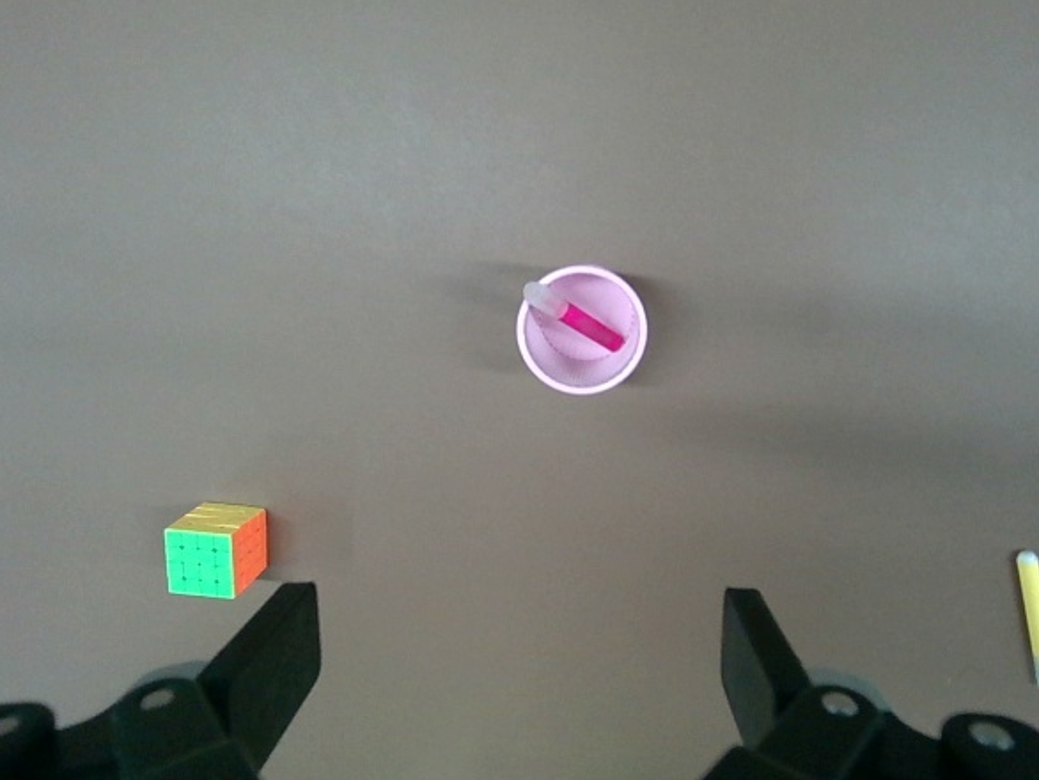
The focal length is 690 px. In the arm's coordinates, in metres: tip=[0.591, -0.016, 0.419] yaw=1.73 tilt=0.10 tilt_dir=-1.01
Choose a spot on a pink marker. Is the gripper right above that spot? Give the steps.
Pink marker: at (541, 298)
Going straight down, the gripper lands at: (596, 379)
Error right in the picture ≈ -0.030 m
Error up in the picture ≈ 0.072 m
Picture right, in the arm's axes = (cos(yaw), sin(yaw)) = (cos(1.73), sin(1.73)) = (-0.159, 0.987)
Picture up, in the arm's axes = (-sin(yaw), cos(yaw)) = (-0.987, -0.159)
Move = error right × picture right + error up × picture up = -0.030 × (-0.159, 0.987) + 0.072 × (-0.987, -0.159) = (-0.066, -0.041) m
Target = tip + move = (0.591, -0.016) + (-0.066, -0.041) = (0.525, -0.057) m
Distance to move = √((-0.066)² + (-0.041)²) = 0.078 m
Lined up (within 0.02 m)? 0.078 ≥ 0.02, so no
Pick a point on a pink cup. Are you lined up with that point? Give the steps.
Pink cup: at (568, 369)
Going straight down, the gripper lands at: (596, 379)
Error right in the picture ≈ -0.019 m
Error up in the picture ≈ 0.015 m
Picture right, in the arm's axes = (cos(yaw), sin(yaw)) = (cos(1.73), sin(1.73)) = (-0.159, 0.987)
Picture up, in the arm's axes = (-sin(yaw), cos(yaw)) = (-0.987, -0.159)
Move = error right × picture right + error up × picture up = -0.019 × (-0.159, 0.987) + 0.015 × (-0.987, -0.159) = (-0.012, -0.021) m
Target = tip + move = (0.591, -0.016) + (-0.012, -0.021) = (0.579, -0.037) m
Distance to move = √((-0.012)² + (-0.021)²) = 0.024 m
Lined up (within 0.02 m)? 0.024 ≥ 0.02, so no
